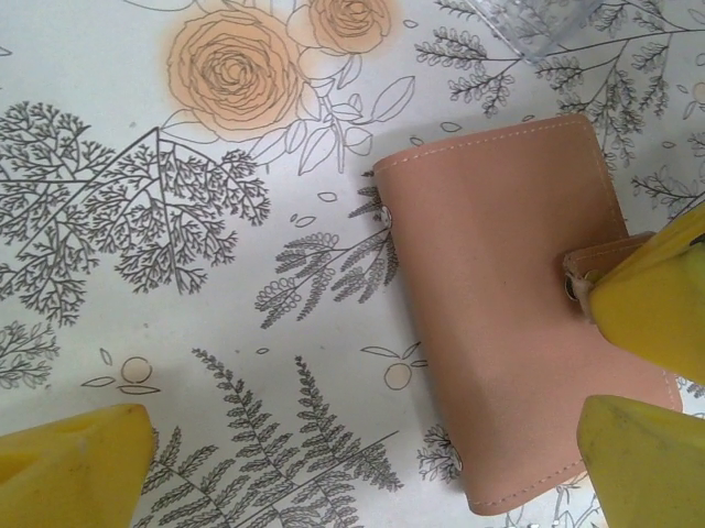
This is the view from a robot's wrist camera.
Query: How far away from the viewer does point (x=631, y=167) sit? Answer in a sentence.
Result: The estimated depth of point (x=631, y=167) from the camera is 0.15 m.
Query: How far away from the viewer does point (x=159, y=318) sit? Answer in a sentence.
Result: The estimated depth of point (x=159, y=318) from the camera is 0.12 m.
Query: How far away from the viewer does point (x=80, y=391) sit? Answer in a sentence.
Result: The estimated depth of point (x=80, y=391) from the camera is 0.11 m.
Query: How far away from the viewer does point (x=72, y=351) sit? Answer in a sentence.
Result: The estimated depth of point (x=72, y=351) from the camera is 0.11 m.
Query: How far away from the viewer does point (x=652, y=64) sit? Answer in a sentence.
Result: The estimated depth of point (x=652, y=64) from the camera is 0.16 m.
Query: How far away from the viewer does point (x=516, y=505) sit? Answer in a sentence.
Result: The estimated depth of point (x=516, y=505) from the camera is 0.12 m.
